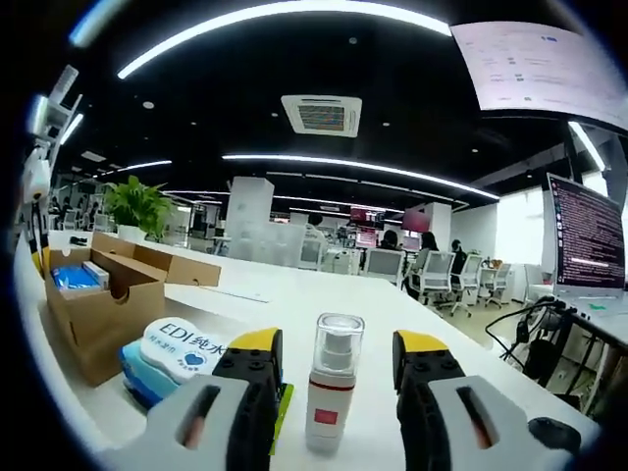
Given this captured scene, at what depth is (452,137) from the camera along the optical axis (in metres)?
2.411

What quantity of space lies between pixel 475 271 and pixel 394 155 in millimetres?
2393

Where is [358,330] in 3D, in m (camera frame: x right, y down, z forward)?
(0.015, 0.049, 0.104)

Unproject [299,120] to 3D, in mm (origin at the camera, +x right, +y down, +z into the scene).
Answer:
(-413, -1605, 2448)

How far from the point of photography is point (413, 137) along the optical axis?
2693 mm

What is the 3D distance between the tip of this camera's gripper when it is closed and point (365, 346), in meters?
0.225

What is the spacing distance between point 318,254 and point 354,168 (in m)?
2.169

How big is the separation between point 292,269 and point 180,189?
472.3 cm

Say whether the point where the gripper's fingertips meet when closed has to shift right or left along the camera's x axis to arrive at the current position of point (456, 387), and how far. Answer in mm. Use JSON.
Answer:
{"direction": "right", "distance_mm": 33}

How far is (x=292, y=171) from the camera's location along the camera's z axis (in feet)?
13.218

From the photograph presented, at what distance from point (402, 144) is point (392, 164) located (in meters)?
0.713

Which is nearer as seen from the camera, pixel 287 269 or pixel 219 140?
pixel 287 269

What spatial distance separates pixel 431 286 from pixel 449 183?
7.939ft

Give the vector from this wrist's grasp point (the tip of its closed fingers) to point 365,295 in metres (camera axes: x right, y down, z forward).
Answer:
(0.107, 0.137, 0.548)

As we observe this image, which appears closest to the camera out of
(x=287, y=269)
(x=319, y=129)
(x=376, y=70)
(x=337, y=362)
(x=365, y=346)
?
(x=337, y=362)

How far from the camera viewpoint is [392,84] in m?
1.742

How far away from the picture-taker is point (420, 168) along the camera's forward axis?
3.590 metres

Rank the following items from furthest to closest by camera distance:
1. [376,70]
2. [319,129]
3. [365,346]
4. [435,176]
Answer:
[435,176] → [319,129] → [376,70] → [365,346]

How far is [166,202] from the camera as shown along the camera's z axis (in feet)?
2.214

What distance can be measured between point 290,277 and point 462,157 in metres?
3.508

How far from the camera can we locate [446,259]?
248.7 cm

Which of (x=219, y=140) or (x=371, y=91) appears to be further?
(x=219, y=140)

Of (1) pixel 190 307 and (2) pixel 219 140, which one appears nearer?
(1) pixel 190 307

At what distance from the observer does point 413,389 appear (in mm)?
57

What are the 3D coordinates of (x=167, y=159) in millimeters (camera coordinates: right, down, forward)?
(-4014, -1960, 3631)

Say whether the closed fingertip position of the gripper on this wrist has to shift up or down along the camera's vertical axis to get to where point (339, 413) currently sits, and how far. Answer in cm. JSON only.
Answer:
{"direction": "down", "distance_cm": 4.4}

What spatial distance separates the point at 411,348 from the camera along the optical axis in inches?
3.15
